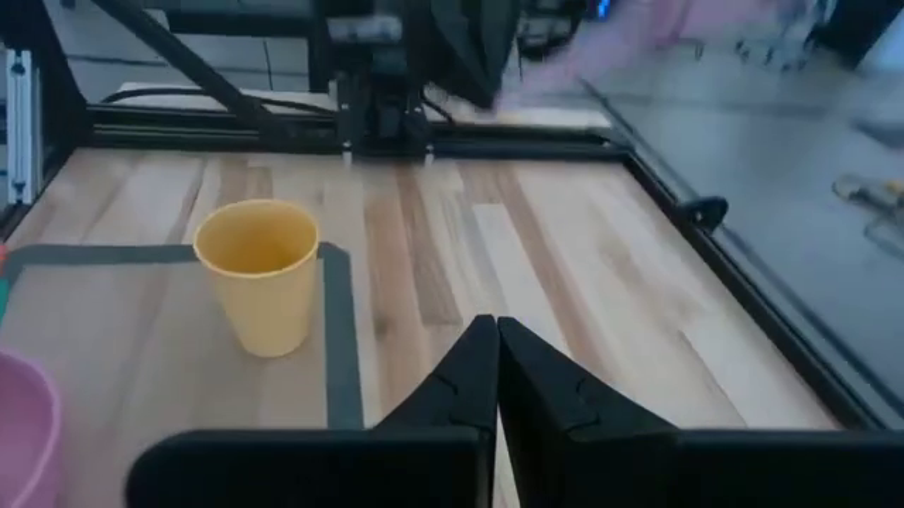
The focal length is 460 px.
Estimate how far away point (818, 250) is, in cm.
220.3
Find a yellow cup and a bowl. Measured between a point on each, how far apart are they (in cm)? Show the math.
Yellow cup: at (259, 234), depth ~ 34.8 cm
Bowl: at (30, 400), depth ~ 26.0 cm
Difference in the image plane ~ 13.7 cm
Depth difference = 34.8 - 26.0 = 8.8 cm
Distance = sqrt(difference in the image plane**2 + depth difference**2) = sqrt(13.7**2 + 8.8**2) = 16.3 cm
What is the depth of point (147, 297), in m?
0.390
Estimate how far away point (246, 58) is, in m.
0.841
